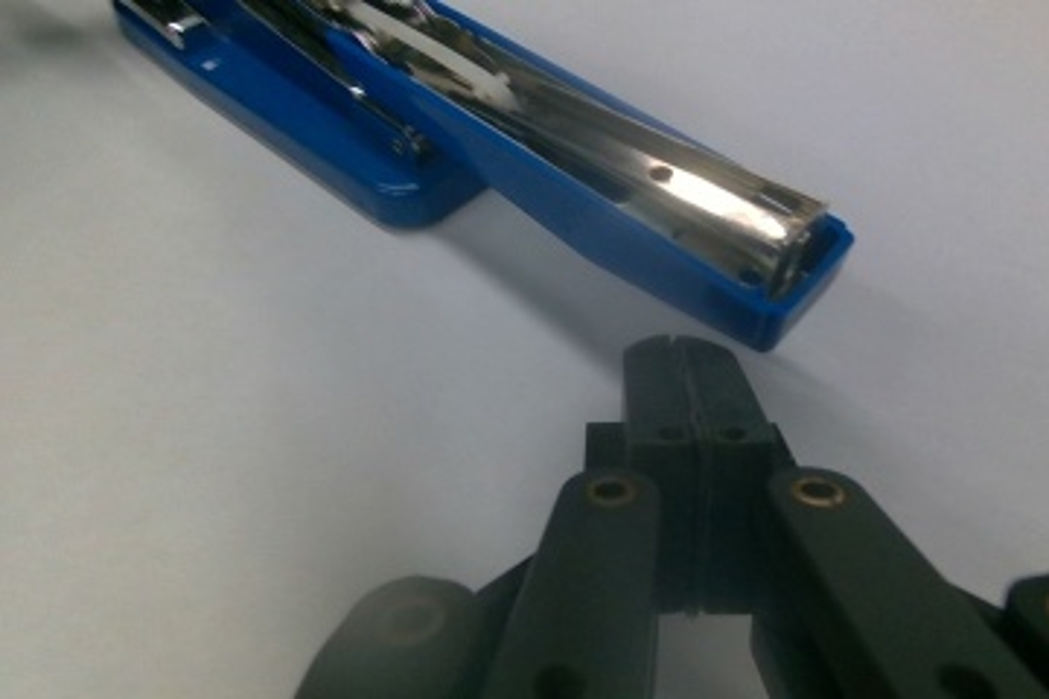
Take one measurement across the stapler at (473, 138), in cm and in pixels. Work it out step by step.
Real span ~ 4.3 cm
Endpoints: (430, 222), (522, 47)
Span in pixels = sqrt((522 - 430)**2 + (222 - 47)**2) = 198 px
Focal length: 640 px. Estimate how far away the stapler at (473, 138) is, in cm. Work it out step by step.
Distance from the camera = focal length * real span / span in pixels = 640 * 4.3 / 198 = 13.9 cm
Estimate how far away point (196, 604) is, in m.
0.100
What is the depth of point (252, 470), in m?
0.113
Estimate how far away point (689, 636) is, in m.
0.095
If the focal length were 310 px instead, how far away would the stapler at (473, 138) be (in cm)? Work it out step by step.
Distance from the camera = focal length * real span / span in pixels = 310 * 4.3 / 198 = 6.7 cm
